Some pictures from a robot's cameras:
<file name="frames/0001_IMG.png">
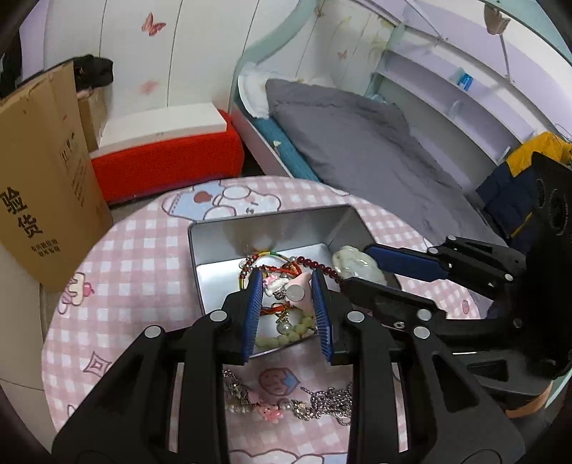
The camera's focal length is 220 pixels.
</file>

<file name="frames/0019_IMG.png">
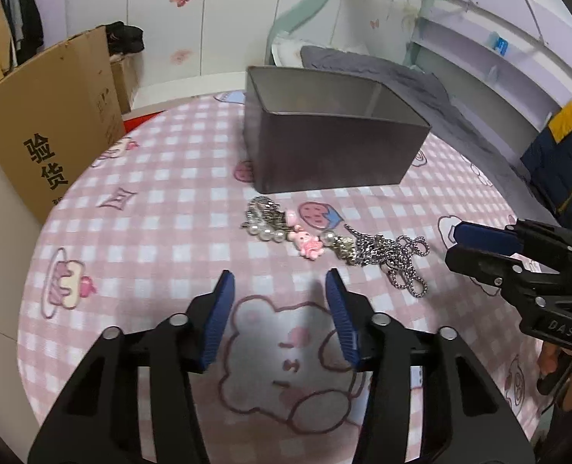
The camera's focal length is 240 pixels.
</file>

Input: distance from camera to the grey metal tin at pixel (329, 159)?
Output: 15.8 centimeters
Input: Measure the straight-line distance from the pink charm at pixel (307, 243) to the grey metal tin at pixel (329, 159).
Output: 6.0 centimeters
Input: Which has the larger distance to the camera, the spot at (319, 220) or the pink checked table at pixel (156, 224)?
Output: the spot at (319, 220)
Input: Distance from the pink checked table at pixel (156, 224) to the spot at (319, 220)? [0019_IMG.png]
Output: 11.3 centimeters
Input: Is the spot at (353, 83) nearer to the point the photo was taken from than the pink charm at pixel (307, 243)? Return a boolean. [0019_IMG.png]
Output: false
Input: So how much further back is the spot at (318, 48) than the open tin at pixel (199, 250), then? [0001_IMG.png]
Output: 91.8 centimeters
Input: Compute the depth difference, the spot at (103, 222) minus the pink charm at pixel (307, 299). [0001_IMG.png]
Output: 59.2 centimeters
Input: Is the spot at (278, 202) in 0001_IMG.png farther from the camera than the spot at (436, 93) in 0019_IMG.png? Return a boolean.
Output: false
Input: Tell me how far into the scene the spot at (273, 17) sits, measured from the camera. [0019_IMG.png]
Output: 87.3 centimeters
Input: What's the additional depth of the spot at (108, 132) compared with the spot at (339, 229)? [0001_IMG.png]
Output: 50.3 centimeters
